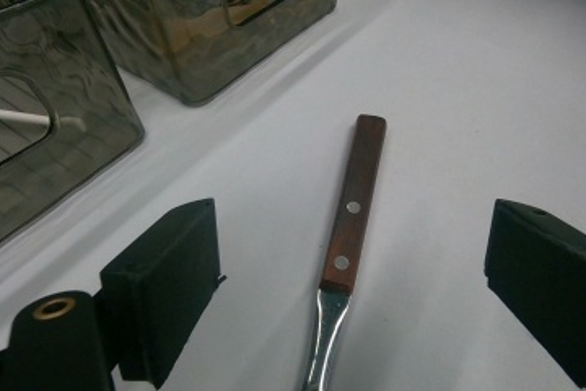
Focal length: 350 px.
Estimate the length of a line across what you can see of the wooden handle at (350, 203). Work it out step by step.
Real span ≈ 1.4 cm
Opposite edges: (340, 201), (370, 207)
Span in pixels = sqrt((370 - 340)^2 + (207 - 201)^2) = 31 px
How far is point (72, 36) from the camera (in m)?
0.129
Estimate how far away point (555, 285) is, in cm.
7.3
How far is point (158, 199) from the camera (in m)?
0.162
